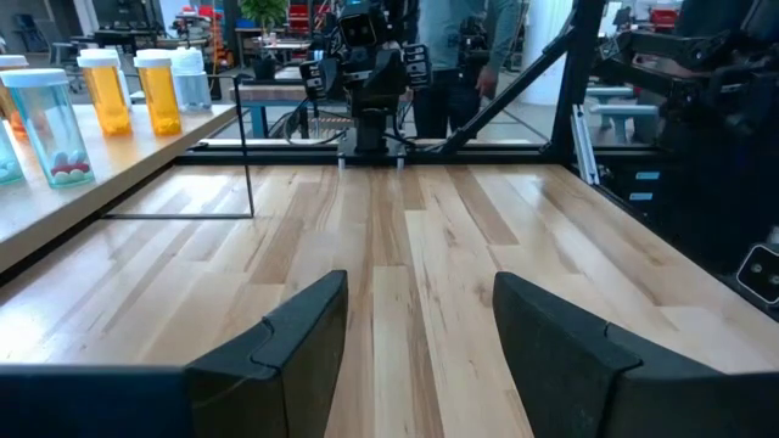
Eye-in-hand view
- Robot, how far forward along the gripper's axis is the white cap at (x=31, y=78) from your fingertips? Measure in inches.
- 4.5 inches
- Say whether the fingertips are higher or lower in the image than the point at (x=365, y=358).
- higher
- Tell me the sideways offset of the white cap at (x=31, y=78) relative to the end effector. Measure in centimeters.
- 19.4 centimeters to the left
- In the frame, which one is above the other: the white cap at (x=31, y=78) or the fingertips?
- the white cap at (x=31, y=78)
